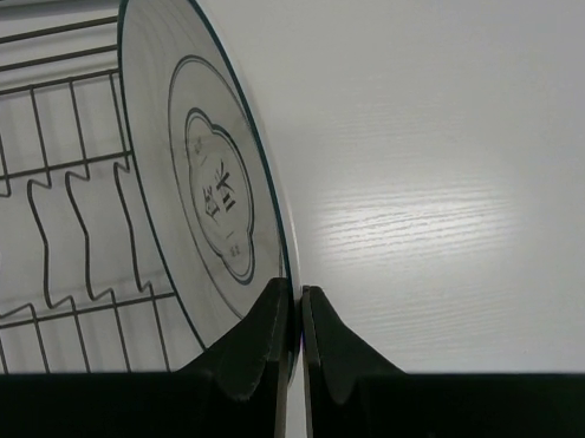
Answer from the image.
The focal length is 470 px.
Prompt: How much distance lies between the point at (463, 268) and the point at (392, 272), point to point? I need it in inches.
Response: 2

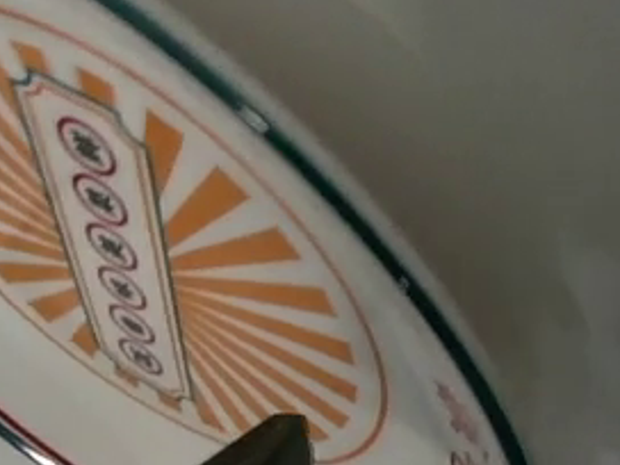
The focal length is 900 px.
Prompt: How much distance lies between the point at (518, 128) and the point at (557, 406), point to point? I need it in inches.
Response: 2

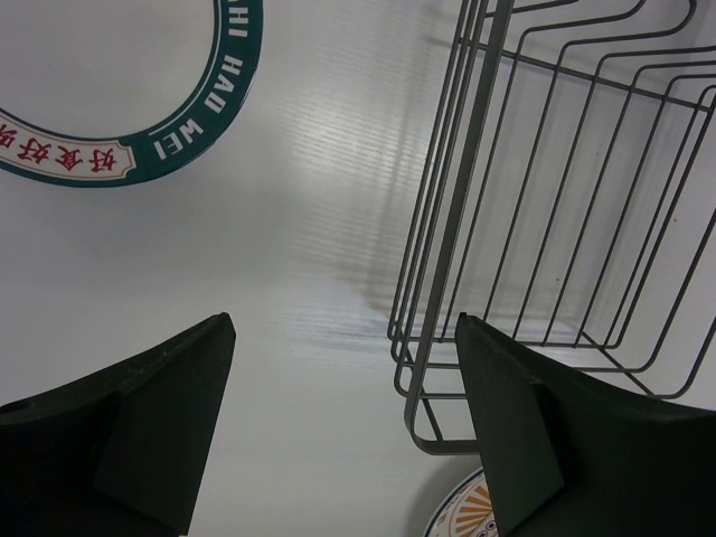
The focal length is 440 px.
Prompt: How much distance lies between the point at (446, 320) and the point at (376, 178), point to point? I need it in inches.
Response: 5

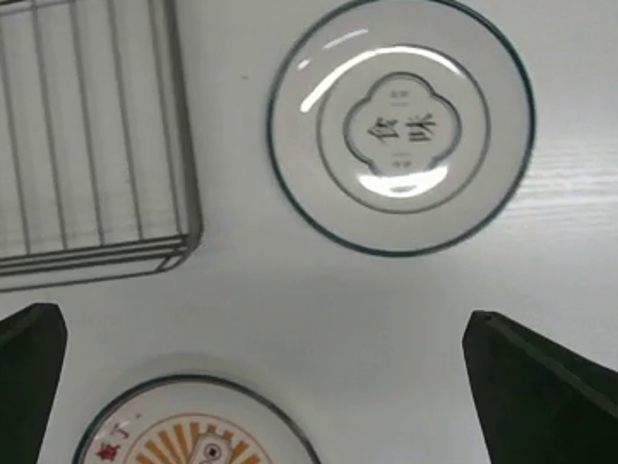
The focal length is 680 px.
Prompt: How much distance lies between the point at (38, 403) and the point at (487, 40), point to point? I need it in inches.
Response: 16

